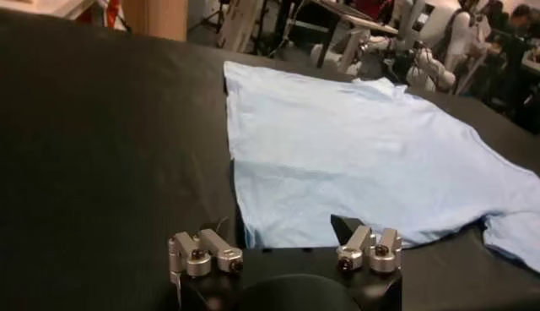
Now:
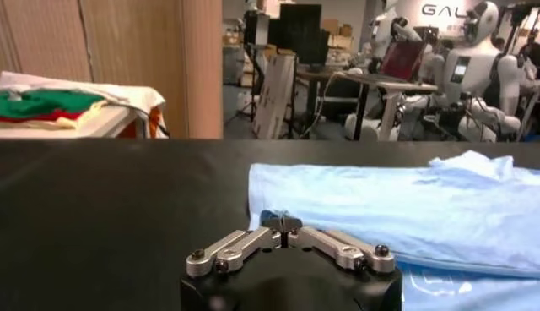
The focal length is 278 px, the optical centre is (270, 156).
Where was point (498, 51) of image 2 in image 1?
[458, 6]
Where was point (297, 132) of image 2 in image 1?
[262, 52]
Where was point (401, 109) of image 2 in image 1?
[362, 47]
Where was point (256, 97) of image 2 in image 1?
[225, 6]
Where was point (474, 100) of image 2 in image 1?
[424, 50]
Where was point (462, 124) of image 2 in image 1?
[410, 72]
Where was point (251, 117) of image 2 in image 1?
[216, 28]
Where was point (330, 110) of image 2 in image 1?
[300, 36]
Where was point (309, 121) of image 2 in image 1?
[275, 43]
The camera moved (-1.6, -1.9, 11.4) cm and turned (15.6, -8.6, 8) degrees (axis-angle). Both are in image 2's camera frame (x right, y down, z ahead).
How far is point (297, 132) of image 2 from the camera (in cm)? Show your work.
Same point in image 1: (262, 52)
Lens distortion: small
With the camera's turn undone = (262, 52) rotated by (-15.6, 8.6, -8) degrees = (295, 131)
Shift in x = 295 − 297 = -2 px, too small to triangulate
Depth by eye ≈ 255.4 cm
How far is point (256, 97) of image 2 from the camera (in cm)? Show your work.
Same point in image 1: (225, 6)
Lens distortion: small
With the camera's turn undone = (225, 6) rotated by (-15.6, 8.6, -8) degrees = (256, 98)
Shift in y = 98 − 97 = 1 px, too small to triangulate
Depth by eye ≈ 380.4 cm
